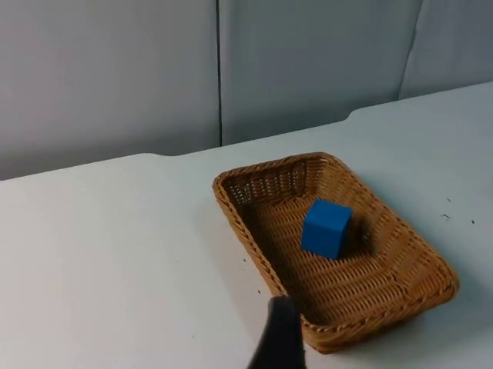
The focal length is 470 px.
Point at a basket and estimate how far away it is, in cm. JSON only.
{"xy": [400, 288], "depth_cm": 57.0}
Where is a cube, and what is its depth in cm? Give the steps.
Location: (326, 228)
Edges: (318, 255), (332, 203)
Apparent span = √((332 − 318)² + (255 − 203)²) = 54 px
Physical span ≈ 7.0 cm
Depth = focal length × physical span ÷ apparent span = 470 × 7.0 ÷ 54 = 60.9 cm
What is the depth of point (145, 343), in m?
0.522
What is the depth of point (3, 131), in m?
0.750
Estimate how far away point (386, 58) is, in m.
0.935
